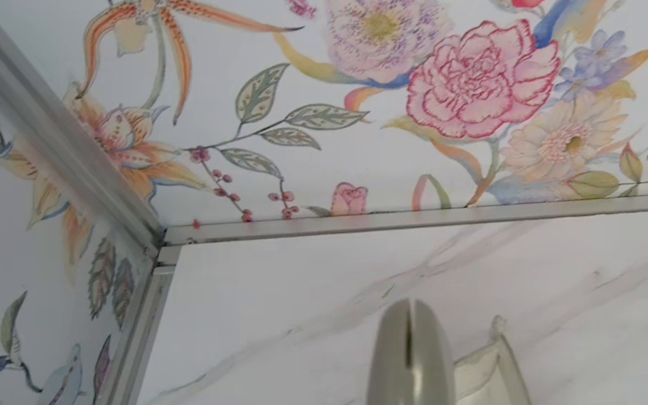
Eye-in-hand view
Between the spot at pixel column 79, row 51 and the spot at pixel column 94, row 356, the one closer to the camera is the spot at pixel column 79, row 51.
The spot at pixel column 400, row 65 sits 47.4 cm from the camera.
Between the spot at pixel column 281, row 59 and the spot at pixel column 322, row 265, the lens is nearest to the spot at pixel column 281, row 59.
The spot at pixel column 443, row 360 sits 6.9 cm from the camera.
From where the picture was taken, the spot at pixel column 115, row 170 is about 62.4 cm away.
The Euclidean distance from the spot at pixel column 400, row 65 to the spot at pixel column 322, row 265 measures 23.7 cm.
